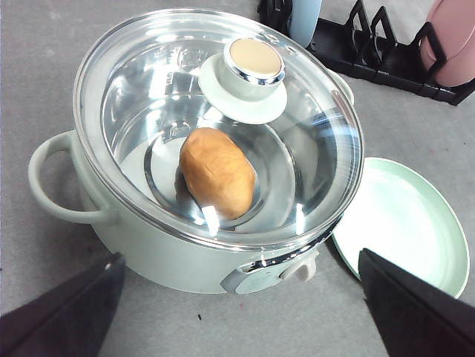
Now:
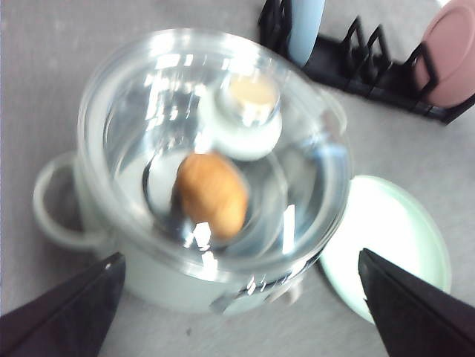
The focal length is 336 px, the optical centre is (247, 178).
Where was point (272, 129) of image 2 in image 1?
[278, 99]
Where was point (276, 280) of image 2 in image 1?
[290, 252]
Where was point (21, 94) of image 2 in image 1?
[19, 84]
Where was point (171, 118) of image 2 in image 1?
[172, 102]
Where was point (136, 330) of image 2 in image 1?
[144, 318]
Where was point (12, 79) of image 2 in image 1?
[10, 69]
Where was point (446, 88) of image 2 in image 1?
[453, 69]
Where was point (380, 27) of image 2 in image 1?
[382, 9]
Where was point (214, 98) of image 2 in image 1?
[215, 67]
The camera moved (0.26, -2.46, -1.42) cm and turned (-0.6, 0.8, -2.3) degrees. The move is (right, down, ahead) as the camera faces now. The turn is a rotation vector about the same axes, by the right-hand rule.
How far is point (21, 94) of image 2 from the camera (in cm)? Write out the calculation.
Same point in image 1: (19, 84)
Lens distortion: small
Without the rotation = (19, 84) rotated by (0.6, -0.8, 2.3) degrees = (15, 70)
Parallax in y = 70 - 94 = -24 px
Pixels from centre = 70 - 178 = -108 px
Depth = (focal length * move down - pixels from centre * move ahead) / parallax = (336 * (-2.46) - (-108) * (-1.42)) / (-24) = (-826.56 - 153.36) / (-24) = -979.92 / (-24) = 40.8 cm
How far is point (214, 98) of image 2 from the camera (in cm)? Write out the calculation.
Same point in image 1: (215, 67)
Lens distortion: small
Without the rotation = (215, 67) rotated by (0.6, -0.8, 2.3) degrees = (215, 62)
Parallax in y = 62 - 98 = -36 px
Pixels from centre = 62 - 178 = -116 px
Depth = (focal length * move down - pixels from centre * move ahead) / parallax = (336 * (-2.46) - (-116) * (-1.42)) / (-36) = (-826.56 - 164.72) / (-36) = -991.28 / (-36) = 27.5 cm
